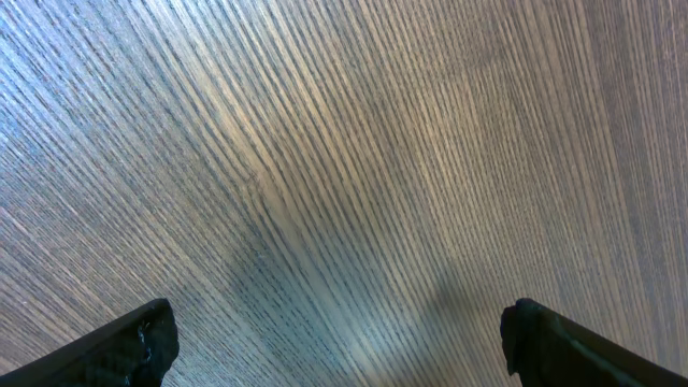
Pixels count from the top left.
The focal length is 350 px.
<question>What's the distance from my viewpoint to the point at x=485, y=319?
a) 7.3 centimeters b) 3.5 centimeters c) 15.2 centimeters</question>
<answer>c)</answer>
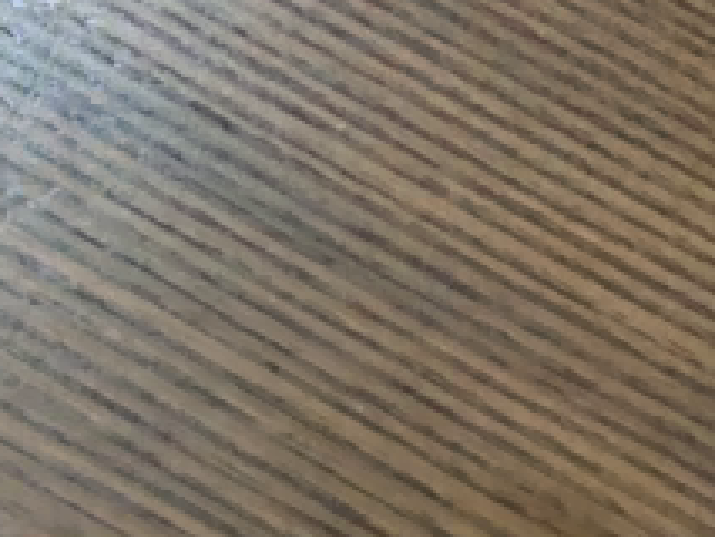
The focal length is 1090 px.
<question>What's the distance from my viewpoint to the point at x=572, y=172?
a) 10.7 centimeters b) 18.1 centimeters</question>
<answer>a)</answer>
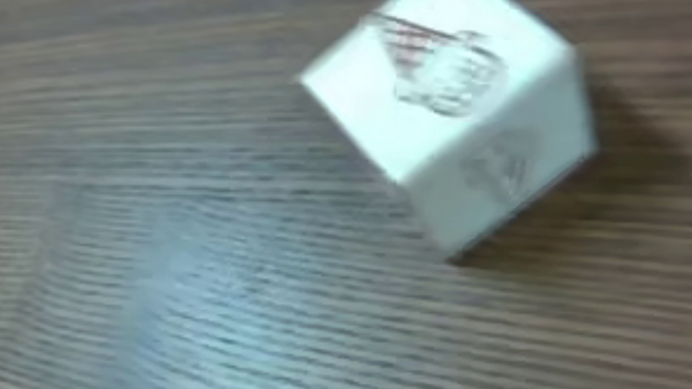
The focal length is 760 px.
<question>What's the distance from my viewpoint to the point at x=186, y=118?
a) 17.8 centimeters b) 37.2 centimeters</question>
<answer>a)</answer>
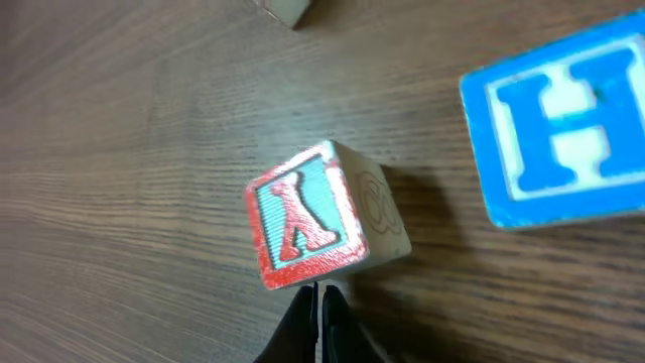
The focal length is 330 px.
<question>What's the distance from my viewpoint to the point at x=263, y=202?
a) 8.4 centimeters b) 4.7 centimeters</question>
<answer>a)</answer>
